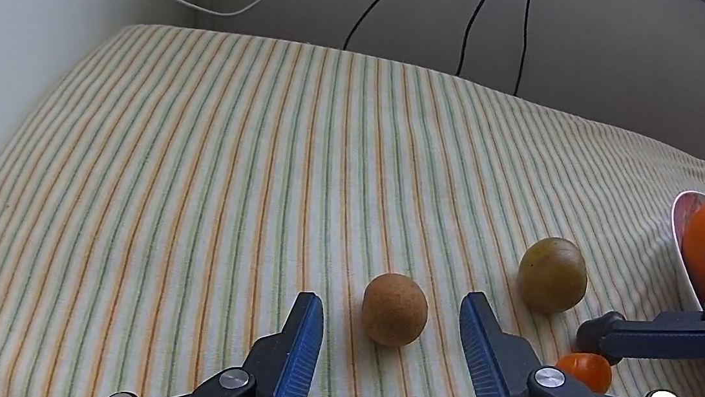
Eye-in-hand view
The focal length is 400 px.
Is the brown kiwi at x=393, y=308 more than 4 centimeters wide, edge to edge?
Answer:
No.
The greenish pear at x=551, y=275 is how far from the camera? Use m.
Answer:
It's about 0.159 meters away.
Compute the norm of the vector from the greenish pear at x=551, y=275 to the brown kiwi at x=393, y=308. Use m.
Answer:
I'd say 0.072 meters.
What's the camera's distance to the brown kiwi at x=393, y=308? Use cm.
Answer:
Depth: 13.5 centimeters.
